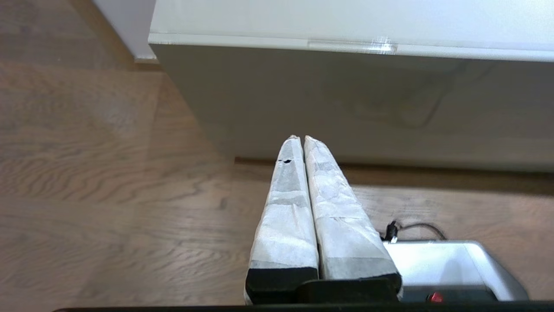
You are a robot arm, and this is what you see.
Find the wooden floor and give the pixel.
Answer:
(107, 208)
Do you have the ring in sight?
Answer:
no
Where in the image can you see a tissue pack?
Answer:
The camera can't see the tissue pack from here.
